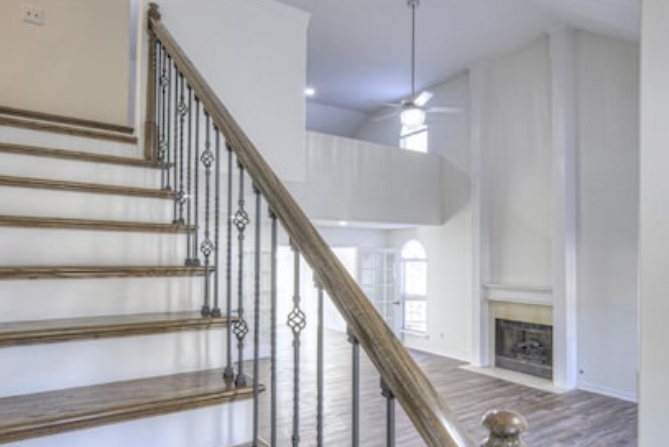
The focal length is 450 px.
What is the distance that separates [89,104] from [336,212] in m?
3.01

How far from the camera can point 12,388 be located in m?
1.41

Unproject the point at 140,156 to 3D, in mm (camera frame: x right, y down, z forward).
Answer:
(-1193, -402, 2933)

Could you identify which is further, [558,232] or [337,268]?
[558,232]

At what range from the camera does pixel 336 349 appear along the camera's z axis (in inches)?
299

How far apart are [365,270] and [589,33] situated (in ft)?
16.4

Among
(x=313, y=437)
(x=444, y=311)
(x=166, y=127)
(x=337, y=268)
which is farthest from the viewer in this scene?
(x=444, y=311)

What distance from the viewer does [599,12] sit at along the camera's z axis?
4.41m

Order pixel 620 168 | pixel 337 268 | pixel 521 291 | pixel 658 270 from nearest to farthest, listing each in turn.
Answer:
1. pixel 337 268
2. pixel 658 270
3. pixel 620 168
4. pixel 521 291

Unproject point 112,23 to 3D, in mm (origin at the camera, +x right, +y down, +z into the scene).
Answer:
(-1832, -1652, 4026)

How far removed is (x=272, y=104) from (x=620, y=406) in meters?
4.78

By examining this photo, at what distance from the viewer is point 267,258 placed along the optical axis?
711cm

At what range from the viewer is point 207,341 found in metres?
1.72

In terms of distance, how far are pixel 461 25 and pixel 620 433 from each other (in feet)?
16.6

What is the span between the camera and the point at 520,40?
6.18 metres

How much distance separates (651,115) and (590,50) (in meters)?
4.34

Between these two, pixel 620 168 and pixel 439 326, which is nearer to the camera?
pixel 620 168

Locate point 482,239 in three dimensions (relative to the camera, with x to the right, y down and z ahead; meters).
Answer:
(2.25, 0.25, 6.60)

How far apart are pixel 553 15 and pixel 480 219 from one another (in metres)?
2.77

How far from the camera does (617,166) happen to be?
17.0 ft

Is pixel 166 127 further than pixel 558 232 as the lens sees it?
No

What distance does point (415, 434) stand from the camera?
3.91m

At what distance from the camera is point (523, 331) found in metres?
6.07
